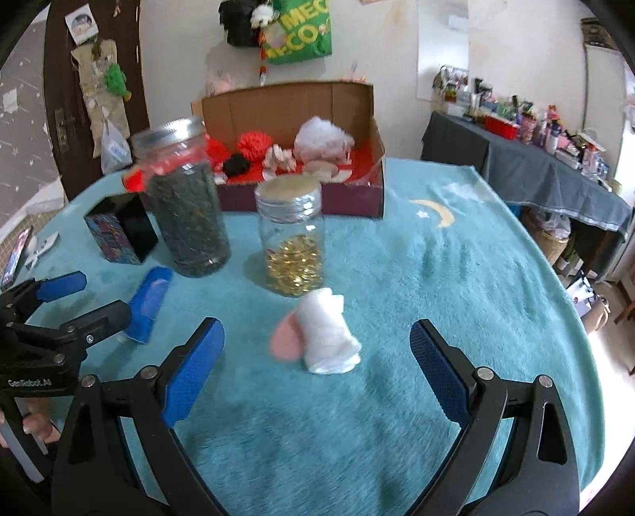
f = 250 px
<question>Quick check: width of the silver lid near (292, 197)? In inches, please. Tell me briefly.</question>
<answer>Around 1.5 inches across.</answer>
<question>Can you tell how far the silver lid near (292, 197) is from the camera? In inches, please. Tell me briefly.</question>
<answer>Around 5.3 inches.</answer>
